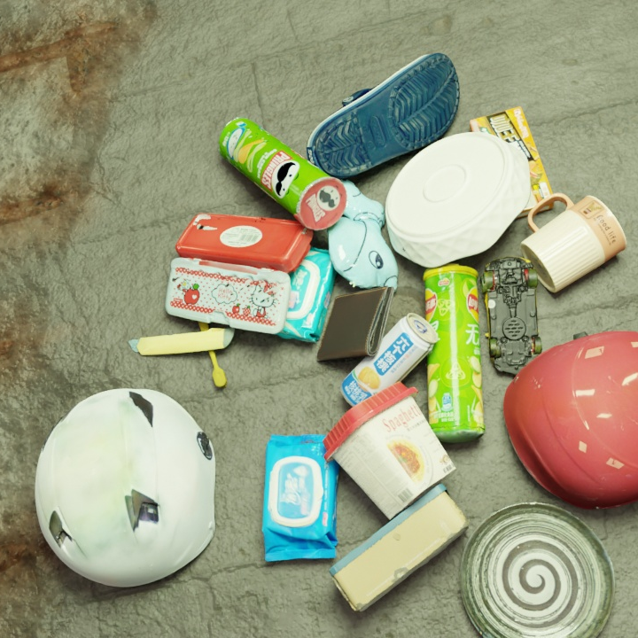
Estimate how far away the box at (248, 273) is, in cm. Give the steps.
Edges: (177, 239), (301, 262)
Physical span across the line of sight ≈ 16.7 cm
Span in the image = √((301 - 177)² + (262 - 239)²) = 126 px
Focal length ≈ 810 px
Distance from the camera = focal length · physical span / span in the image = 810 · 16.7 / 126 = 107.4 cm
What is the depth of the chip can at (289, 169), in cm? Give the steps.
Edges: (220, 134), (341, 216)
Physical span across the line of sight ≈ 19.5 cm
Span in the image = √((341 - 220)² + (216 - 134)²) = 146 px
Distance from the camera = focal length · physical span / span in the image = 810 · 19.5 / 146 = 108.2 cm
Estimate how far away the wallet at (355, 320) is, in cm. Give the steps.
Edges: (317, 360), (393, 289)
Physical span across the line of sight ≈ 13.3 cm
Span in the image = √((393 - 317)² + (360 - 289)²) = 104 px
Distance from the camera = focal length · physical span / span in the image = 810 · 13.3 / 104 = 103.6 cm
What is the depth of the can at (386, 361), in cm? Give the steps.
Edges: (428, 322), (350, 406)
Physical span across the line of sight ≈ 14.3 cm
Span in the image = √((428 - 350)² + (406 - 322)²) = 115 px
Distance from the camera = focal length · physical span / span in the image = 810 · 14.3 / 115 = 100.7 cm
